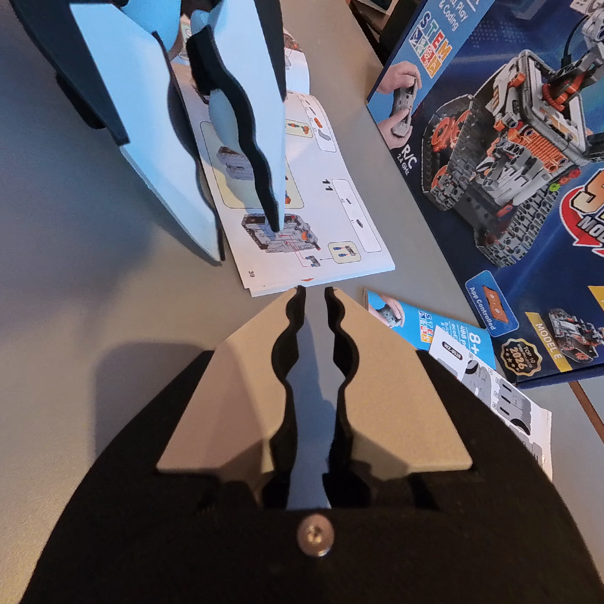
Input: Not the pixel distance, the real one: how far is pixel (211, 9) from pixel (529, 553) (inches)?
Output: 8.3 in
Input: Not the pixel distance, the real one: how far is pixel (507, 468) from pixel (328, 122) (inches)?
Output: 11.5 in
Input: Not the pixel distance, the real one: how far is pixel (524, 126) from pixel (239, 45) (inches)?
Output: 7.6 in
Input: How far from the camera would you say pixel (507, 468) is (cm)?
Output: 5.9 cm
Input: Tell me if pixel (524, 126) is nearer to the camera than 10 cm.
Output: no
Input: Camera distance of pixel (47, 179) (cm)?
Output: 16.7 cm
